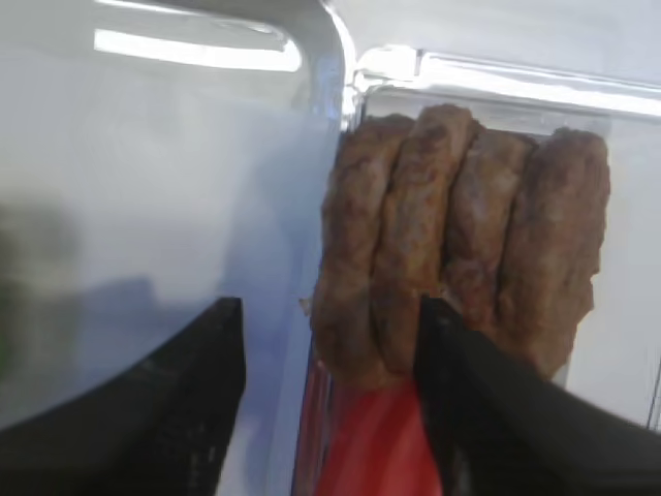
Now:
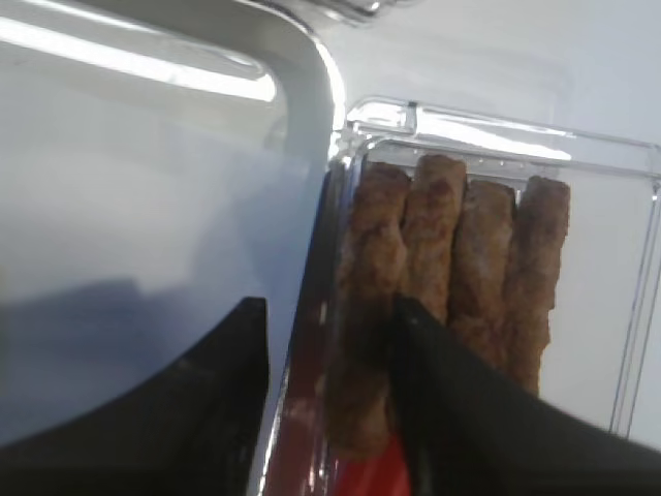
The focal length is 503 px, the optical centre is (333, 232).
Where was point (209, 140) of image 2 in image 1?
[235, 106]
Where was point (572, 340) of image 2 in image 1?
[634, 303]
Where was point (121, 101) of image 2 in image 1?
[157, 76]
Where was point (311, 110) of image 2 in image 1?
[328, 71]
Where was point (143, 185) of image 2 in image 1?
[179, 149]
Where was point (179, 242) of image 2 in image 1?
[213, 200]
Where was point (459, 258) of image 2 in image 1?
[454, 203]
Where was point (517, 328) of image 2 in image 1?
[522, 273]
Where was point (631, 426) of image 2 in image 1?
out of view
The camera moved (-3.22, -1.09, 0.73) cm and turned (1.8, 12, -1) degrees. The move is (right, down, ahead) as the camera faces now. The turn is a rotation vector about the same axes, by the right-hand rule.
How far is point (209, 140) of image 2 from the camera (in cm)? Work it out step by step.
Same point in image 1: (235, 106)
Lens distortion: small
Without the rotation = (235, 106) rotated by (-1.8, -12, 1) degrees = (123, 112)
Disparity in x = 123 - 209 = -86 px
Pixels from centre = 123 - 333 = -210 px
Depth = (focal length * move right - pixels from centre * move ahead) / disparity = (503 * (-3.22) - (-210) * 0.73) / (-86) = (-1619.66 - (-153.3)) / (-86) = -1466.36 / (-86) = 17.1 cm
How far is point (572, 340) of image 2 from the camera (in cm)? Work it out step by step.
Same point in image 1: (634, 303)
Lens distortion: small
Without the rotation = (634, 303) rotated by (-1.8, -12, 1) degrees = (505, 316)
Disparity in x = 505 - 572 = -67 px
Pixels from centre = 505 - 333 = 172 px
Depth = (focal length * move right - pixels from centre * move ahead) / disparity = (503 * (-3.22) - 172 * 0.73) / (-67) = (-1619.66 - 125.56) / (-67) = -1745.22 / (-67) = 26.0 cm
